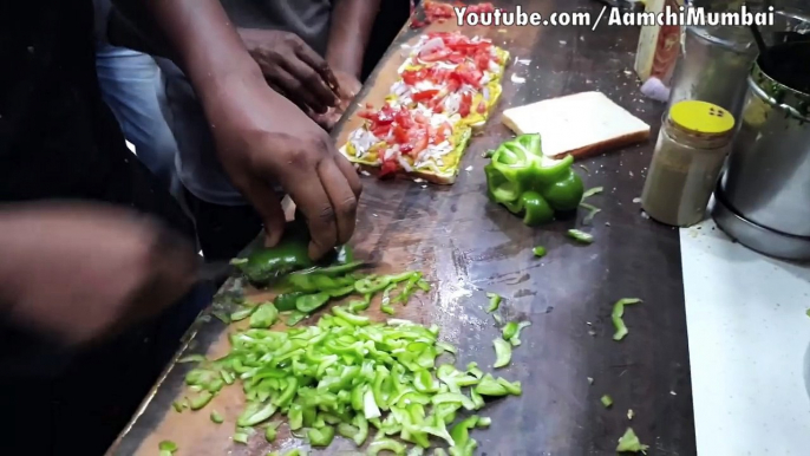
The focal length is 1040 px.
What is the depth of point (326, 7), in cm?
113.8
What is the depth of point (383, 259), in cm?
89.0
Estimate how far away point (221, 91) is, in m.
0.812
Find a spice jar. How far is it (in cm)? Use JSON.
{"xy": [687, 162], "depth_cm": 89.5}
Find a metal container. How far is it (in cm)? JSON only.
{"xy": [713, 66], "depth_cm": 96.2}
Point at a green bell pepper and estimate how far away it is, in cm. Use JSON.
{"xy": [288, 256], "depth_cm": 84.6}
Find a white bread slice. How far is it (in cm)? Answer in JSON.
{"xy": [577, 124], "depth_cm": 104.3}
